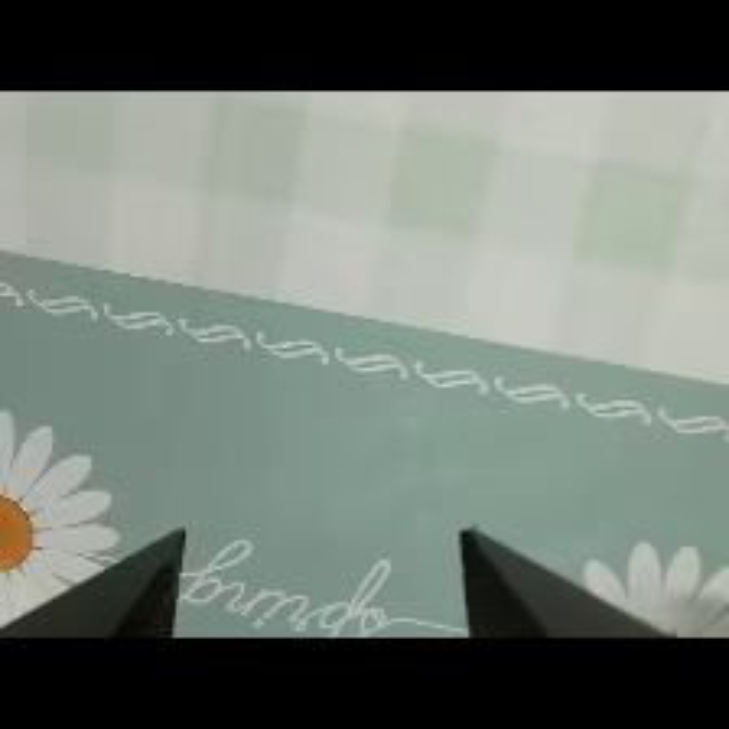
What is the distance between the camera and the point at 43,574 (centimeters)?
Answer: The depth is 36.5 centimeters.
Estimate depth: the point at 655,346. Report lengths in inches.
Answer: I'd say 12.5 inches.
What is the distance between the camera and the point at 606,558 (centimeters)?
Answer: I'd say 33.7 centimeters.
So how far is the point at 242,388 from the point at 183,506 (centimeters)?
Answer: The distance is about 6.3 centimeters.
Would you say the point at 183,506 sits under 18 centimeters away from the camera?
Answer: no
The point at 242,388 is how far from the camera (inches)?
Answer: Approximately 13.3 inches.
